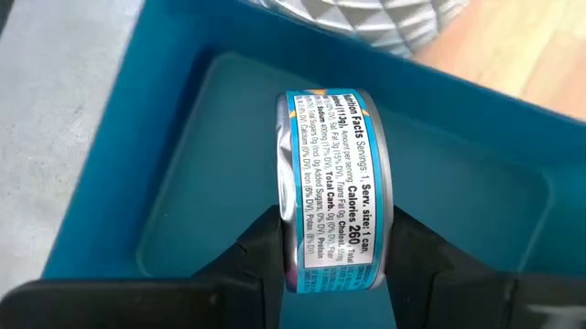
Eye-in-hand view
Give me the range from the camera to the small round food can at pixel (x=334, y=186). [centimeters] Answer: roughly 8.6 cm
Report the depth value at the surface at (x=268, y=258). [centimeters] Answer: roughly 7.2 cm
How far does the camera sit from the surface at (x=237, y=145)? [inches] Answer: roughly 8.2 in
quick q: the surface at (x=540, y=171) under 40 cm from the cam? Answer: yes
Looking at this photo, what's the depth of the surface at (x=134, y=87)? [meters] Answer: roughly 0.161 m
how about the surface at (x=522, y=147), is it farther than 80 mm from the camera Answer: yes
